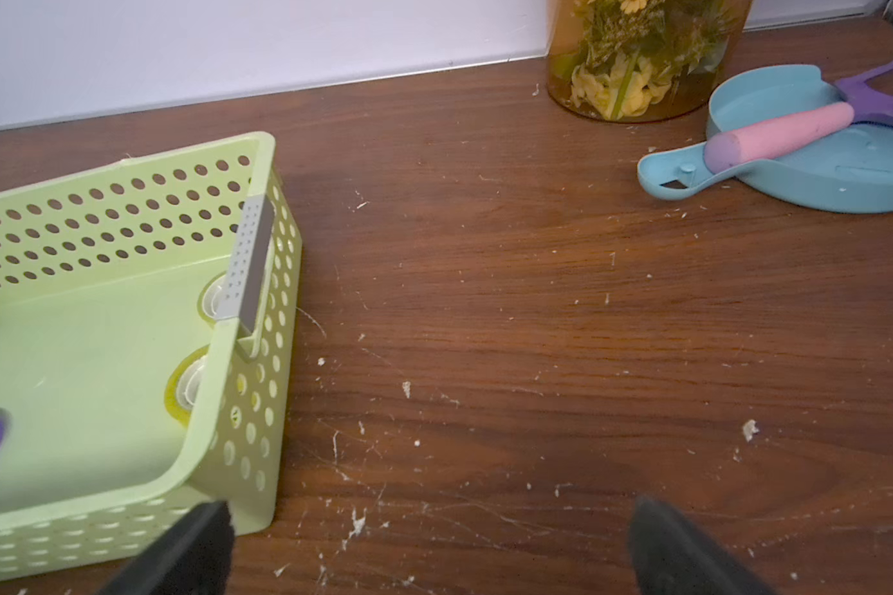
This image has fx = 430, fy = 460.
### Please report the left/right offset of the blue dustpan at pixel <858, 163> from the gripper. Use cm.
right by 28.6

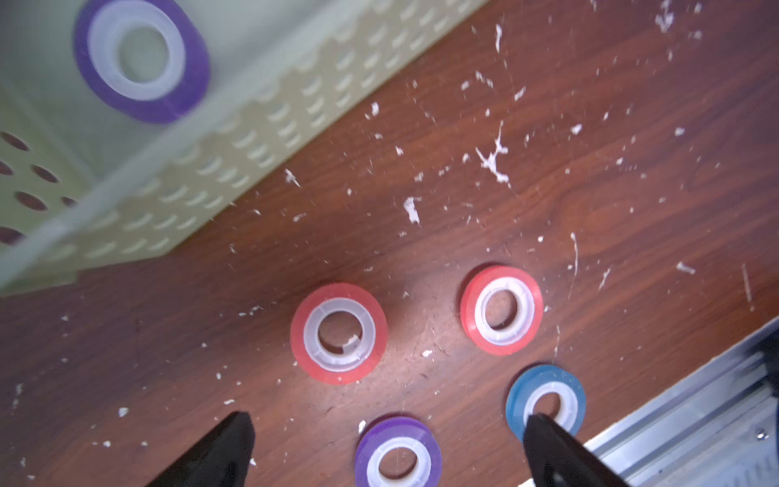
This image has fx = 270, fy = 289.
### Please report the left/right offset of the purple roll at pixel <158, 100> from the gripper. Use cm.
left by 11.0

